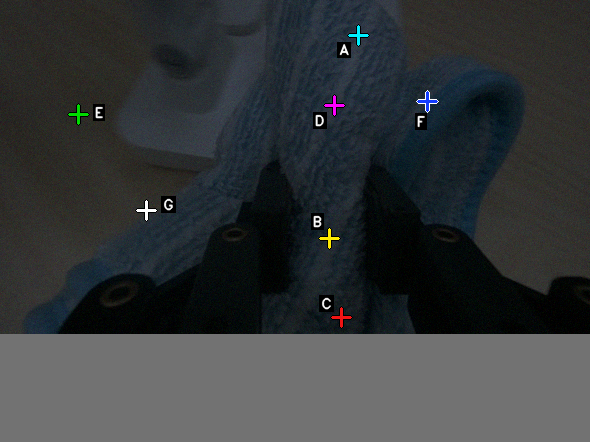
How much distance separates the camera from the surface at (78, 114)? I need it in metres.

0.141 m.

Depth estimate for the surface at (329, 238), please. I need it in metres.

0.078 m.

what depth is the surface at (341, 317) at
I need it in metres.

0.077 m.

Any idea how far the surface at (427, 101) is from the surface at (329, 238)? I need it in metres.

0.045 m.

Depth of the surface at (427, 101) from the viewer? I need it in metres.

0.081 m.

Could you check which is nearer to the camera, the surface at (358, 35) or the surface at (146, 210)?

The surface at (358, 35).

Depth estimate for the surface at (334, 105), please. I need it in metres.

0.077 m.

